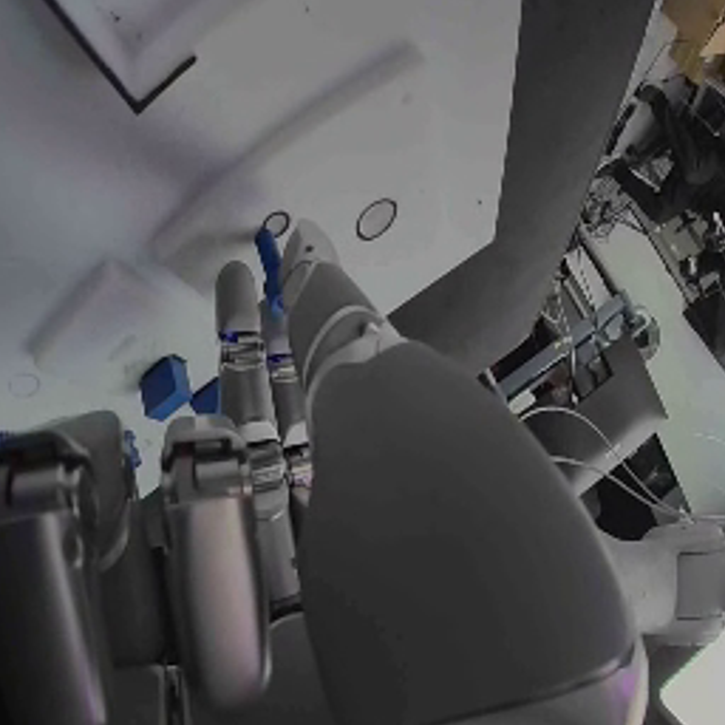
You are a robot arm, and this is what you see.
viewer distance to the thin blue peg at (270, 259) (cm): 14
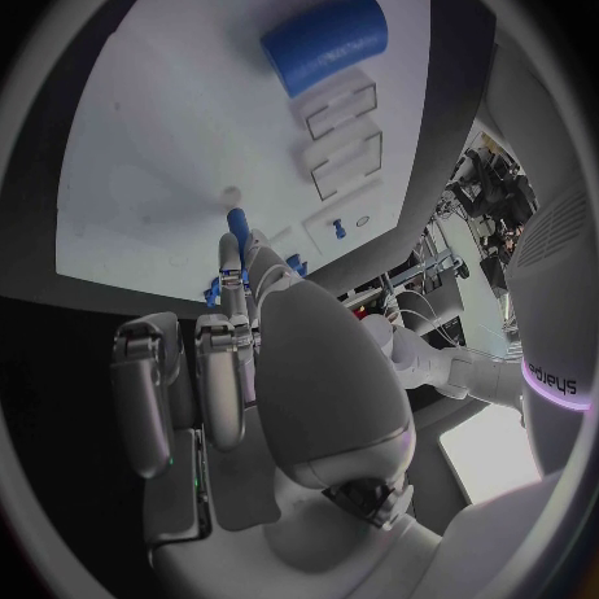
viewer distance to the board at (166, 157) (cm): 8
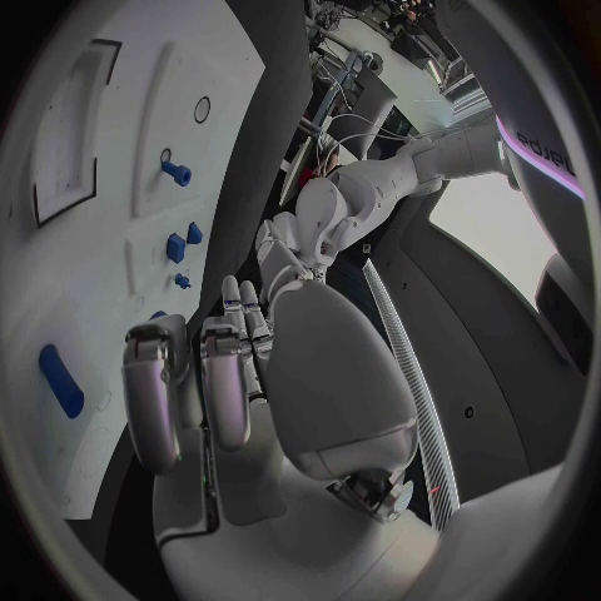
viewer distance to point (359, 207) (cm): 25
